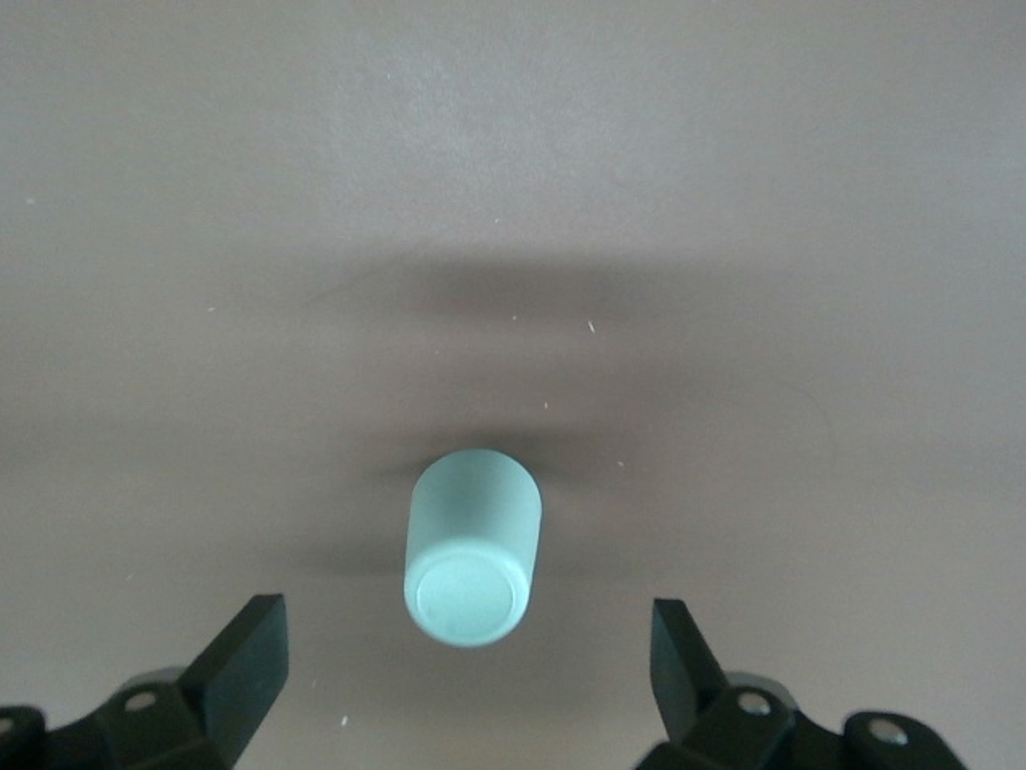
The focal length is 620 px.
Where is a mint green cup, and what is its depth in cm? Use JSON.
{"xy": [473, 549], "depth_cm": 26.7}
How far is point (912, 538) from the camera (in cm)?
36.1
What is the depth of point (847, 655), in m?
0.39
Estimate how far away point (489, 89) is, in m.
0.29
